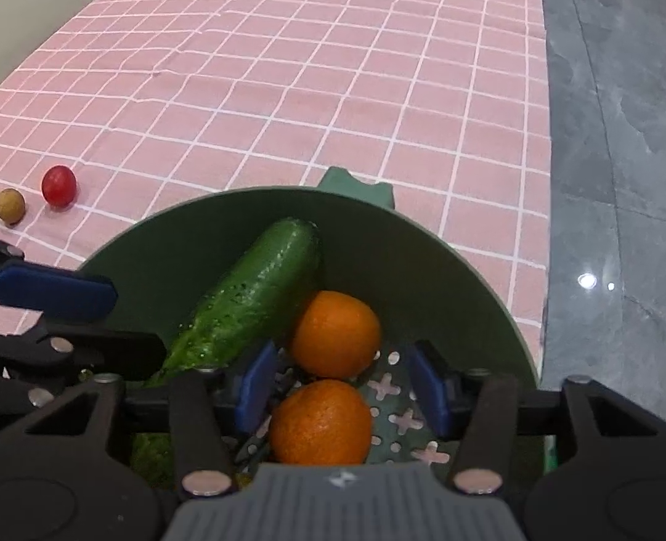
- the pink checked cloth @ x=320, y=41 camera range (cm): 39
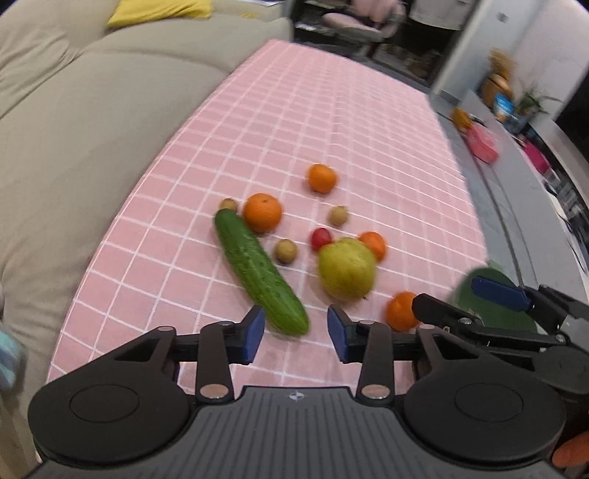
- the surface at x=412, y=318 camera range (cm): 28
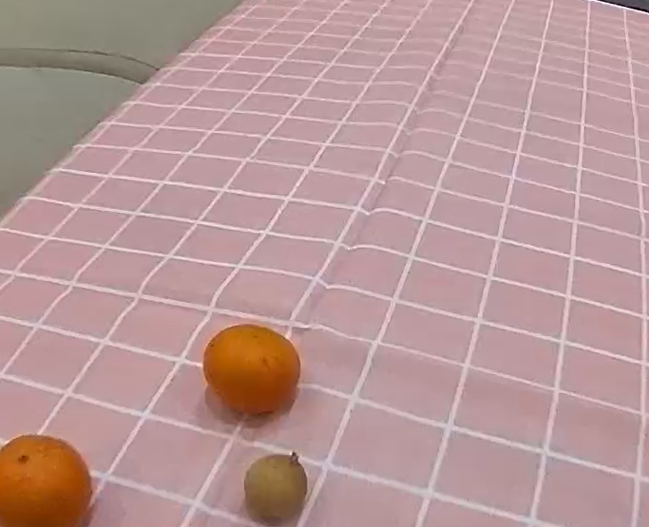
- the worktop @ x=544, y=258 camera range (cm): 42
